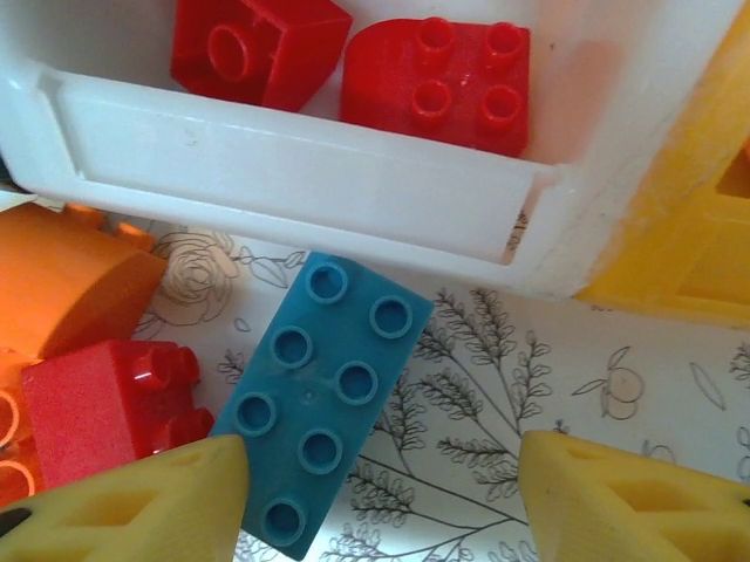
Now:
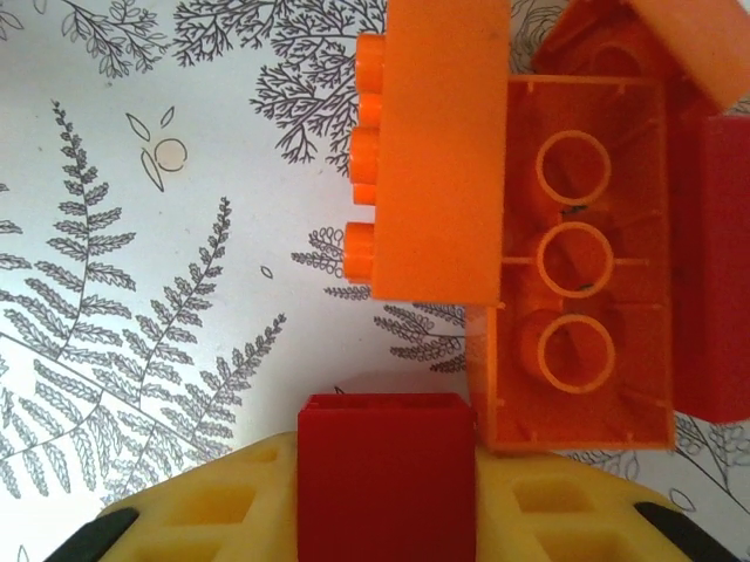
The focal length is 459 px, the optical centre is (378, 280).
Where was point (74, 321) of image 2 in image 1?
out of view
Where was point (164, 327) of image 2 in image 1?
out of view
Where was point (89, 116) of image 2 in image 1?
out of view
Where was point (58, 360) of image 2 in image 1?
out of view
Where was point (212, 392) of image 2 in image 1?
out of view
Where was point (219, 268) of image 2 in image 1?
out of view
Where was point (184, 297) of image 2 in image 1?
out of view
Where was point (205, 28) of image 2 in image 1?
out of view
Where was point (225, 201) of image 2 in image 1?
out of view
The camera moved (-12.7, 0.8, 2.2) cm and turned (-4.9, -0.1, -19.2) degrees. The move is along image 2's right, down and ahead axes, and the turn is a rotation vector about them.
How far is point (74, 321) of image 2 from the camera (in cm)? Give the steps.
Same point in image 1: out of view, so can't triangulate
Depth by eye ≈ 9.8 cm
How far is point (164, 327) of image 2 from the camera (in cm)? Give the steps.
Same point in image 1: out of view, so can't triangulate
Depth by eye ≈ 9.8 cm
